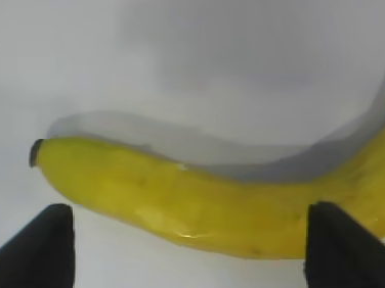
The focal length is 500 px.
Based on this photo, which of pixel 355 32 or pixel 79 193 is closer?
pixel 79 193

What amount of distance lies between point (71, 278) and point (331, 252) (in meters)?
0.058

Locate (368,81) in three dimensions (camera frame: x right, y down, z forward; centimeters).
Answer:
(9.1, -3.3, 26.4)

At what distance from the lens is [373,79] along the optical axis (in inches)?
10.38

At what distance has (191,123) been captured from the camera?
25.7 centimetres

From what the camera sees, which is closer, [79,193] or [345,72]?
[79,193]

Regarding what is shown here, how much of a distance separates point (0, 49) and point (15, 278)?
0.192 meters

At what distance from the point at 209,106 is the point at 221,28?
0.138 feet

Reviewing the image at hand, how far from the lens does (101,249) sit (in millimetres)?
253

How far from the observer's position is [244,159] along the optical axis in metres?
0.258

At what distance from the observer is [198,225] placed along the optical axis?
0.724ft

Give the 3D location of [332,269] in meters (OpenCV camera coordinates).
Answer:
(0.028, 0.025, 0.104)

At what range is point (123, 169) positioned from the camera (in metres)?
0.221

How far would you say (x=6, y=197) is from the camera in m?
0.251

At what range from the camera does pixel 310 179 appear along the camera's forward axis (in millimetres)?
261

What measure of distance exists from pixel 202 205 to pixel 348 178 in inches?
2.68
